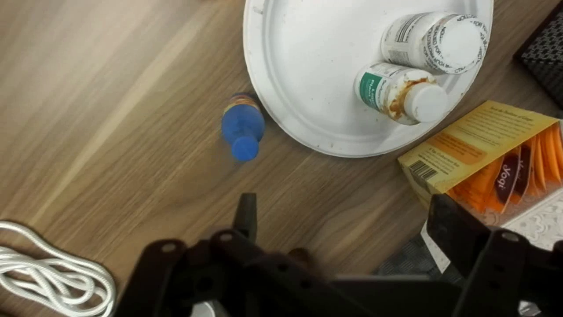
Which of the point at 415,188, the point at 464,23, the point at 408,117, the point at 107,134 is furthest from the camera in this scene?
the point at 415,188

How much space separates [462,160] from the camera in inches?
11.17

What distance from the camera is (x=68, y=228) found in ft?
1.051

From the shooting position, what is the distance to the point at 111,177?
308 millimetres

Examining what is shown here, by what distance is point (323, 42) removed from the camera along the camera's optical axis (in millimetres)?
287

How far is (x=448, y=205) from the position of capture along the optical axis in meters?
0.142

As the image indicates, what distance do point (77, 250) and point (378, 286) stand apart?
34.1 cm

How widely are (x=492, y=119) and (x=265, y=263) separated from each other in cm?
29.9

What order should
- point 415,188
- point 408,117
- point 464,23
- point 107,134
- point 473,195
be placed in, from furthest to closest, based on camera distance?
point 415,188 > point 473,195 > point 107,134 > point 408,117 > point 464,23

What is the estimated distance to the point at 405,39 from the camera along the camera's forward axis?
250mm

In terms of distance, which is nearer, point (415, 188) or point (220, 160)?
point (220, 160)

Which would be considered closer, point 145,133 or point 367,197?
point 145,133

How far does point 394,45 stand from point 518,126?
0.425 feet

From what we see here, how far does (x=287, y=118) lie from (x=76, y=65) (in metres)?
0.181

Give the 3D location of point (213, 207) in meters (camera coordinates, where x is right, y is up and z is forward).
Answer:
(-0.072, -0.048, 0.334)

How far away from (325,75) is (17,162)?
28.9cm

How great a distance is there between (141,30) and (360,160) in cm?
23.6

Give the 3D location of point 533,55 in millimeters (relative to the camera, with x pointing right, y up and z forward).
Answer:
(228, 96, 295)

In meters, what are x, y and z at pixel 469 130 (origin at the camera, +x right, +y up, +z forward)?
(0.179, 0.029, 0.310)

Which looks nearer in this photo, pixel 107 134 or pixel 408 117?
pixel 408 117

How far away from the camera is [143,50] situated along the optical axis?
0.271 meters

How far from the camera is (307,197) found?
0.346 m

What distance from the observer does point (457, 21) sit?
0.214 meters
